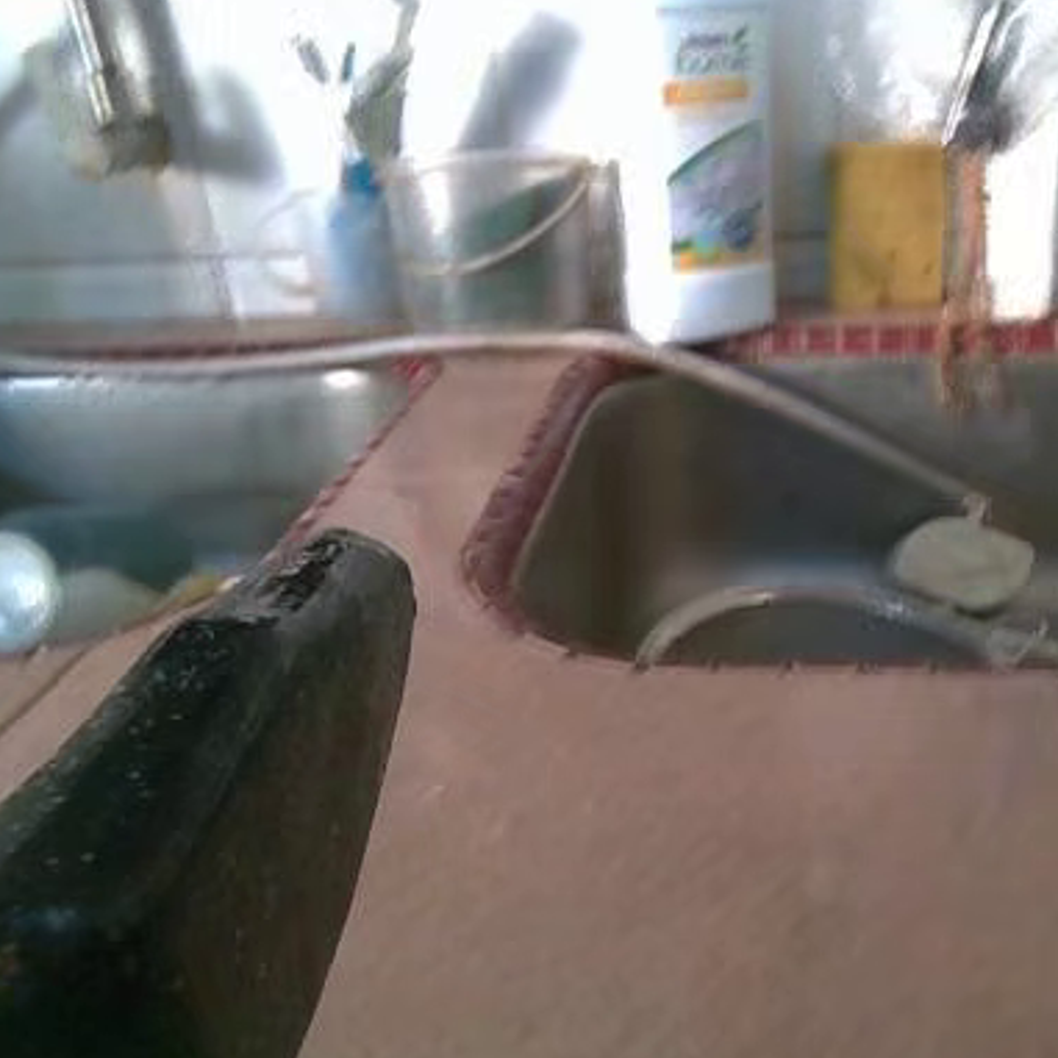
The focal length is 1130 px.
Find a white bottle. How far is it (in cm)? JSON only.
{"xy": [695, 159], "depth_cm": 54.1}
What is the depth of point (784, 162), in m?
0.620
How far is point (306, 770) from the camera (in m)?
0.075
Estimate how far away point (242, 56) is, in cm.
62.8
